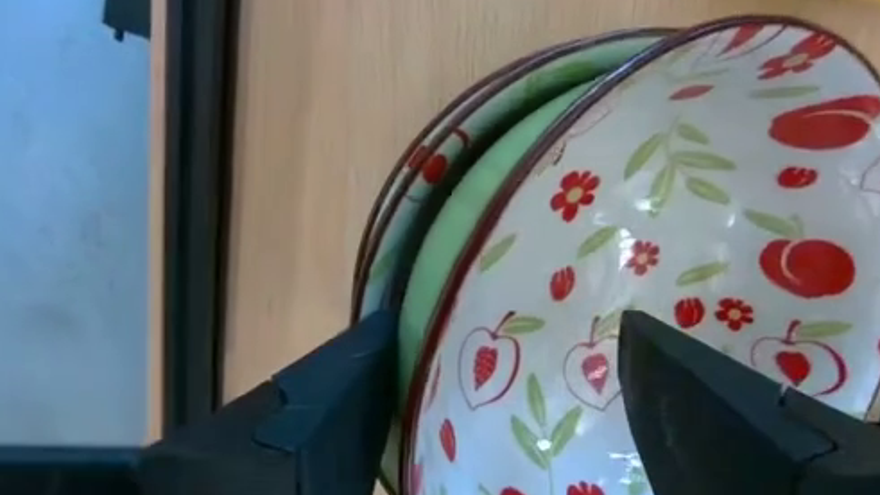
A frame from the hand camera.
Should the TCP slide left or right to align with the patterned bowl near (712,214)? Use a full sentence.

Relative to the end effector, the patterned bowl near (712,214) falls on the right.

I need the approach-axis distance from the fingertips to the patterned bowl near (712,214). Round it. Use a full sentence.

In the pointing direction, the distance still to close between the jaws and the patterned bowl near (712,214) is 4 cm.

